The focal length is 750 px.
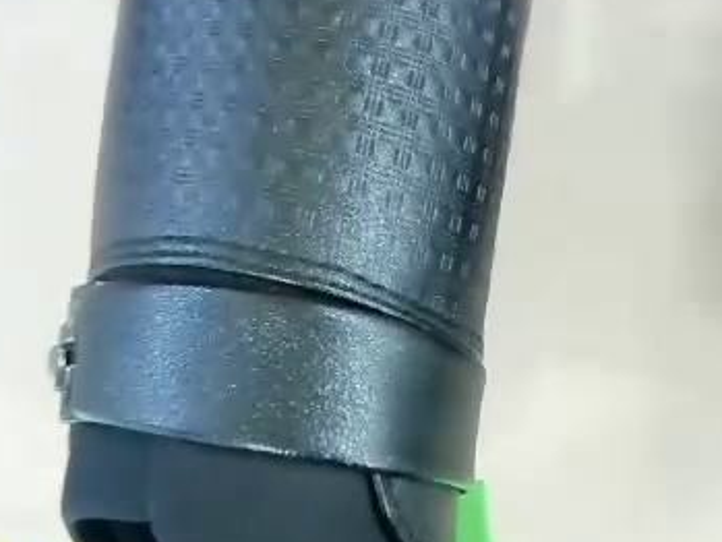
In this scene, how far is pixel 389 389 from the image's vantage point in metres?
0.090

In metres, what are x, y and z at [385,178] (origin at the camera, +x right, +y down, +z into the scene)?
(0.003, -0.011, 0.092)

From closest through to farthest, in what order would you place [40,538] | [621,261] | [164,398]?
[164,398] → [621,261] → [40,538]

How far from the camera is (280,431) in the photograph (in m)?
0.084

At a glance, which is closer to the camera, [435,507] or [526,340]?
[435,507]

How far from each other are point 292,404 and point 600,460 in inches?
9.65

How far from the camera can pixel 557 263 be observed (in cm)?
27.0

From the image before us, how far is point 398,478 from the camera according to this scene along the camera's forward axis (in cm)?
9.2

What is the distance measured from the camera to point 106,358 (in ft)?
0.297

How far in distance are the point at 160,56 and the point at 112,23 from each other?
20.0 centimetres

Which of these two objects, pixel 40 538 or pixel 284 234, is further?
pixel 40 538

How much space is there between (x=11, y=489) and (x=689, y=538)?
1.130 feet

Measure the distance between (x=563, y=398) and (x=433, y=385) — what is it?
0.211 meters

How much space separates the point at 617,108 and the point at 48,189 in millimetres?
226

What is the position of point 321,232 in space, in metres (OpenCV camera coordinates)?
(-0.005, -0.005, 0.089)

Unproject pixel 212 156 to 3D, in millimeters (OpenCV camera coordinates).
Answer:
(-18, -14, 90)

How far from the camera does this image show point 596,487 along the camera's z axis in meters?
0.301

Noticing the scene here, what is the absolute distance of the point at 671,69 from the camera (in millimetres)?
238

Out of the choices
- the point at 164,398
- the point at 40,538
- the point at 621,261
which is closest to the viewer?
the point at 164,398

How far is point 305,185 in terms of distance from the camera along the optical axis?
8.9 centimetres

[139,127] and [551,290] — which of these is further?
[551,290]

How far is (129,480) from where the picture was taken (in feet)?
0.294
